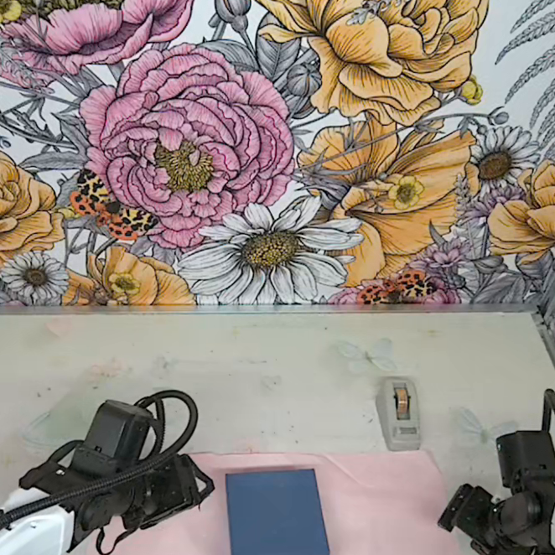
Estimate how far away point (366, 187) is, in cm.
108.6
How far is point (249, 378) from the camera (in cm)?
114.3
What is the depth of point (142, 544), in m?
0.927
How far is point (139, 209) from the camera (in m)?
1.118
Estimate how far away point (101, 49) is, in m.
0.914
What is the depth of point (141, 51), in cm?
91.8
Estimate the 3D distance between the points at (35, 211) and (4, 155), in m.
0.116
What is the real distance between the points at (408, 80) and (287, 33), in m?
0.197
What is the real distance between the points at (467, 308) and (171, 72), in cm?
74.2
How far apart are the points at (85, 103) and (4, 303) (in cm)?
47.7
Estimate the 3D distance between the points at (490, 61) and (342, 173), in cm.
26.3
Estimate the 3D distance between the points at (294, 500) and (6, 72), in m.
0.752
